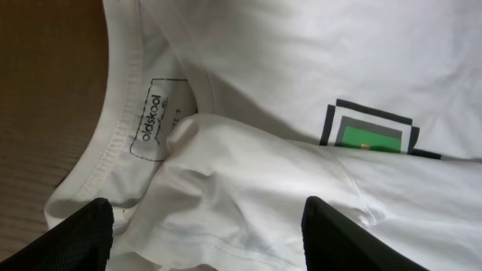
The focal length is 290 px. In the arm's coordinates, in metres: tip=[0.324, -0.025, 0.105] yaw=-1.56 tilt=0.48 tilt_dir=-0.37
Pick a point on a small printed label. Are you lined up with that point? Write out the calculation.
Small printed label: at (152, 117)
Spot straight below the gripper: (170, 160)
Offset right in the image ≈ -0.011 m
Offset up in the image ≈ 0.026 m
Image right, in the arm's axes = (cos(yaw), sin(yaw)) = (cos(-1.56), sin(-1.56)) = (0.011, -1.000)
Image up, in the arm's axes = (-sin(yaw), cos(yaw)) = (1.000, 0.011)
Move = offset right · image right + offset up · image up = -0.011 · (0.011, -1.000) + 0.026 · (1.000, 0.011) = (0.026, 0.011) m
Target = tip + move = (0.324, -0.025) + (0.026, 0.011) = (0.350, -0.014) m
Length of the move = √(0.026² + 0.011²) = 0.028 m
Lined up (within 0.02 m)? 0.028 ≥ 0.02, so no
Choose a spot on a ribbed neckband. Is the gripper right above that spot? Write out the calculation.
Ribbed neckband: at (114, 108)
Spot straight below the gripper: (170, 160)
Offset right in the image ≈ -0.038 m
Offset up in the image ≈ 0.032 m
Image right, in the arm's axes = (cos(yaw), sin(yaw)) = (cos(-1.56), sin(-1.56)) = (0.011, -1.000)
Image up, in the arm's axes = (-sin(yaw), cos(yaw)) = (1.000, 0.011)
Move = offset right · image right + offset up · image up = -0.038 · (0.011, -1.000) + 0.032 · (1.000, 0.011) = (0.032, 0.038) m
Target = tip + move = (0.324, -0.025) + (0.032, 0.038) = (0.356, 0.013) m
Length of the move = √(0.032² + 0.038²) = 0.050 m
Lined up (within 0.02 m)? 0.050 ≥ 0.02, so no
